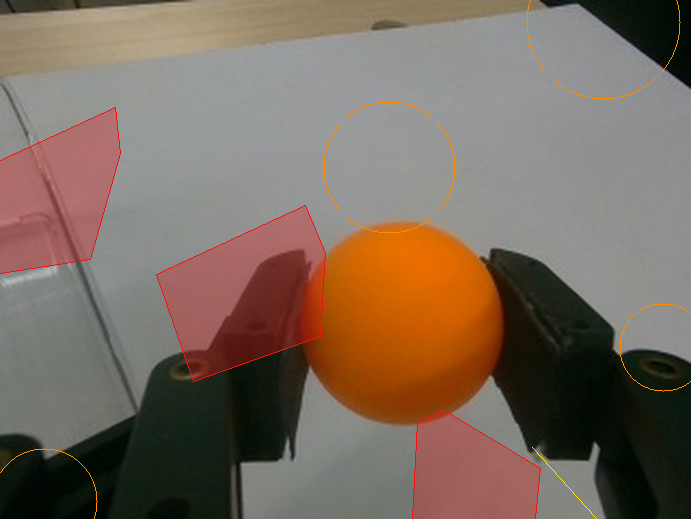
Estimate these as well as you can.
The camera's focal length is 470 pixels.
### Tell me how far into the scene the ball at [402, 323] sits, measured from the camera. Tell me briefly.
About 68mm from the camera.

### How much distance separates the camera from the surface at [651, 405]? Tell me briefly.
About 57mm.

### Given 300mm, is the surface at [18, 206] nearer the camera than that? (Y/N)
Y.

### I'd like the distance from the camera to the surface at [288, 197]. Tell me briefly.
Its depth is about 268mm.

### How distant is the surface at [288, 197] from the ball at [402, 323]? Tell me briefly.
roughly 209mm

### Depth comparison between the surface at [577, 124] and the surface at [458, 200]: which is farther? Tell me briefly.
The surface at [577, 124] is farther.

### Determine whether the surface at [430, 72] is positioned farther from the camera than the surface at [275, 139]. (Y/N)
Y.

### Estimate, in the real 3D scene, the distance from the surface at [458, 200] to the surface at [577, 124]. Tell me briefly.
Just about 162mm.

